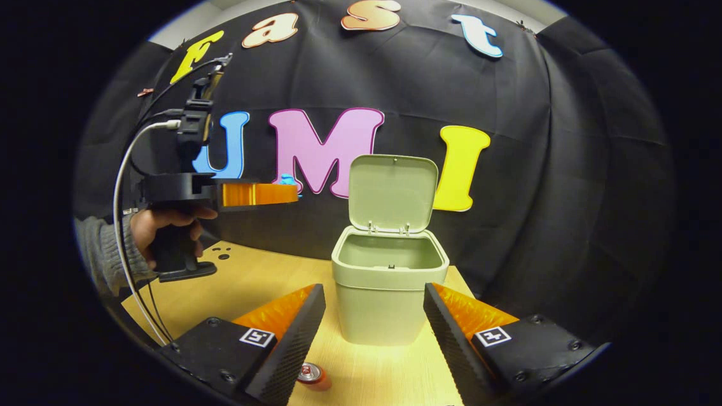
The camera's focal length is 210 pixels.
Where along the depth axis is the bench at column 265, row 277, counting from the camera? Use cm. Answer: 61.5 centimetres
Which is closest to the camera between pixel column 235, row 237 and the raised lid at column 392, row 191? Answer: the raised lid at column 392, row 191
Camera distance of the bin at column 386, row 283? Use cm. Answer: 28.5 centimetres
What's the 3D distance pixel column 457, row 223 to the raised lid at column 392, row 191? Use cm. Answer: 32.8 centimetres
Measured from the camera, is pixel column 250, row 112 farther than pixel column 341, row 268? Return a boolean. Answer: true
